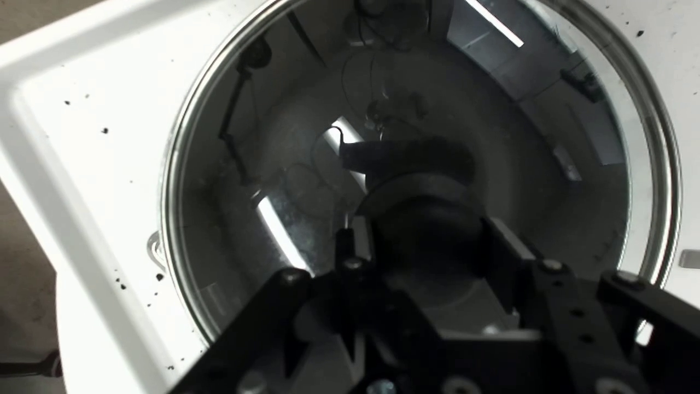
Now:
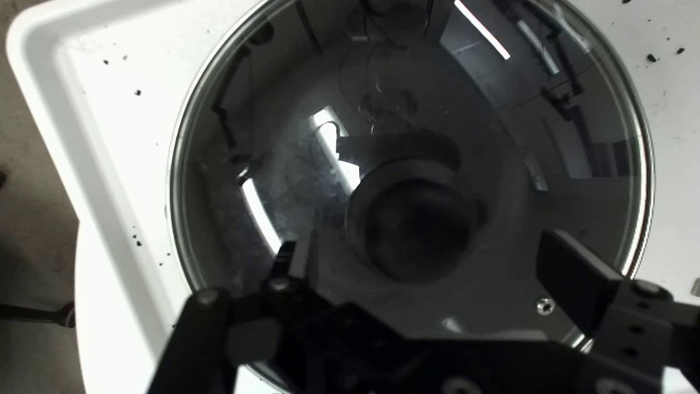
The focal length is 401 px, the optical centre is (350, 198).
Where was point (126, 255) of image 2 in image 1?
[110, 299]
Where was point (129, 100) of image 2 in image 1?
[98, 140]
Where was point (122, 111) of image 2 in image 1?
[90, 152]
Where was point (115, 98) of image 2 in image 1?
[82, 140]
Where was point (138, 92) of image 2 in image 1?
[104, 130]
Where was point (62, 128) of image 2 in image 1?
[27, 176]
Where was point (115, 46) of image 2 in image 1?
[76, 85]
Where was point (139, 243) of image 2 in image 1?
[123, 286]
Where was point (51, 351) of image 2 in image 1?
out of view
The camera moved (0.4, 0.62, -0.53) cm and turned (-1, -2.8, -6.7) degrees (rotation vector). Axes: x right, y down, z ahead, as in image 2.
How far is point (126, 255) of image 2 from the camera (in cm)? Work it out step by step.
In image 1: (110, 299)
Lens distortion: small
Without the rotation = (110, 299) rotated by (1, 2.8, 6.7) degrees = (127, 262)
Disparity in y = 262 - 255 = 7 px, too small to triangulate
Estimated depth ≈ 32.8 cm
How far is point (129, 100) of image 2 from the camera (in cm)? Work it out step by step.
In image 1: (98, 140)
Lens distortion: small
Without the rotation = (98, 140) rotated by (1, 2.8, 6.7) degrees = (132, 107)
Disparity in y = 107 - 100 = 7 px, too small to triangulate
Estimated depth ≈ 30.9 cm
